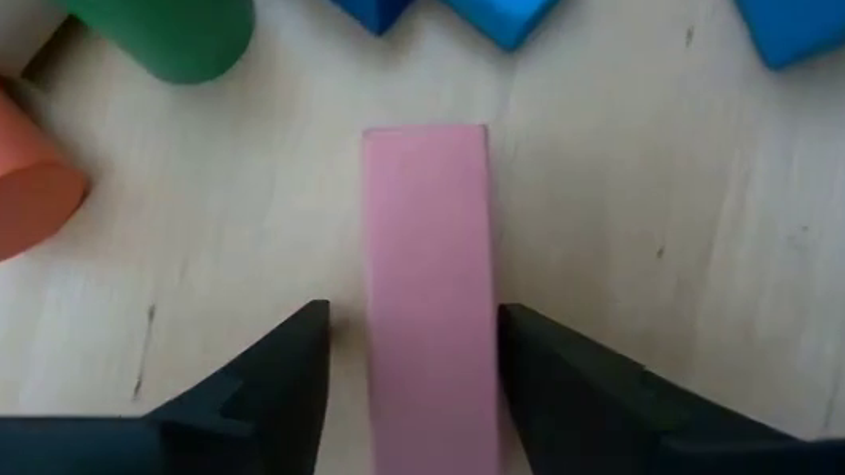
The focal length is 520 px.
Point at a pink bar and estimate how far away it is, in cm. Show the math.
Location: (434, 392)
Opposite edges: (369, 325), (495, 321)
Span in pixels = sqrt((495 - 369)^2 + (325 - 321)^2) = 126 px
Real span: about 2.3 cm
Depth = focal length * real span / span in pixels = 520 * 2.3 / 126 = 9.5 cm
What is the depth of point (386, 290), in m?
0.10
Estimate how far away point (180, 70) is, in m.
0.11
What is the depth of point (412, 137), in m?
0.10
